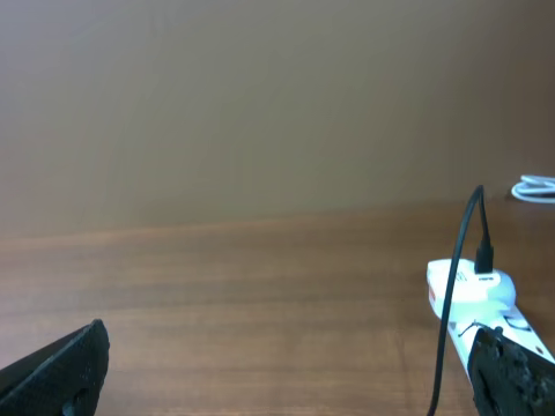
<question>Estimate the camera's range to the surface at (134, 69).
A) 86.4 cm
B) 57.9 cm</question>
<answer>B</answer>
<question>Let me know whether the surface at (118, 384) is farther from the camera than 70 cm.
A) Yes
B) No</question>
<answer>B</answer>
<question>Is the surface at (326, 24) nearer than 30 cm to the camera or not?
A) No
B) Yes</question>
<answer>A</answer>
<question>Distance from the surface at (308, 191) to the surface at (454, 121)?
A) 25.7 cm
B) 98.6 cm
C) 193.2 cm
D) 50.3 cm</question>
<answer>A</answer>
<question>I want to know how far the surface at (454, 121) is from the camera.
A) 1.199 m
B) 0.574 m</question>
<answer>B</answer>
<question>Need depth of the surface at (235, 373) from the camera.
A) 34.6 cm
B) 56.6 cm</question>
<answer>A</answer>
